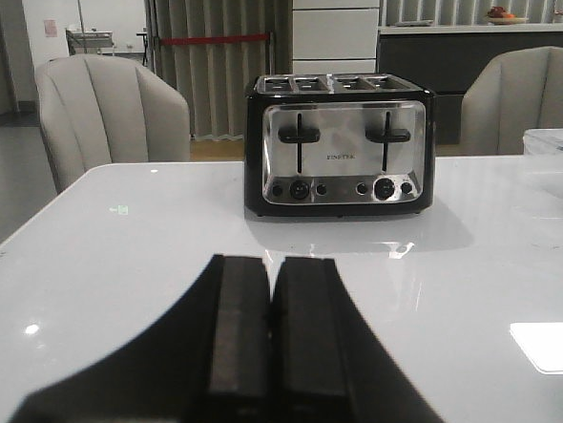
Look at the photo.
Q: how far away is the surface at (346, 412) from the camera in this shot
A: About 2.8 inches.
Q: how far away is the surface at (482, 404) from the camera in this shot
A: About 13.8 inches.
Q: how far away is the surface at (192, 377) from the camera in this shot
A: About 2.7 inches.
